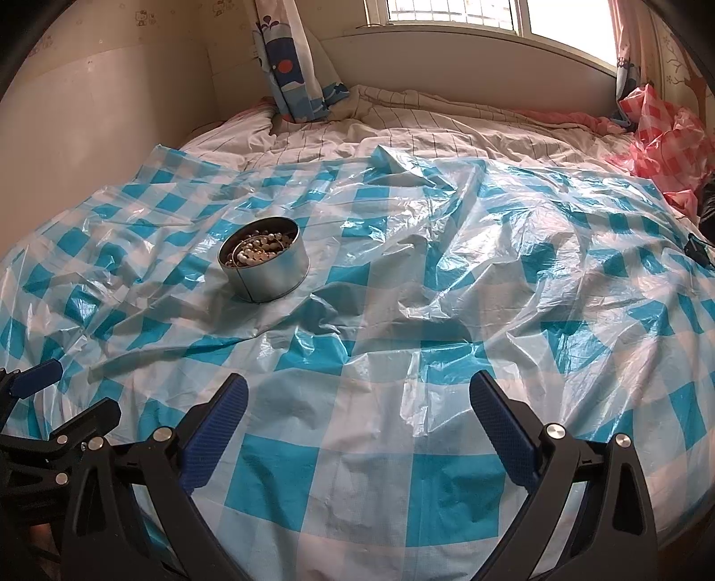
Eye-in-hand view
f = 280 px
<question>Checking: how far is point (515, 103) from my camera right now? Give it in centimeters.</question>
<answer>76.1 cm</answer>
<question>State how much farther from the camera point (327, 241) is than point (506, 288). Give it in centimeters.</question>
<answer>10.5 cm</answer>
<question>Tell which is farther away: point (210, 199) or point (521, 355).</question>
<answer>Point (210, 199)</answer>
<question>From the camera, how far is point (316, 444)? Give it in centimeters.</question>
<answer>14.9 cm</answer>
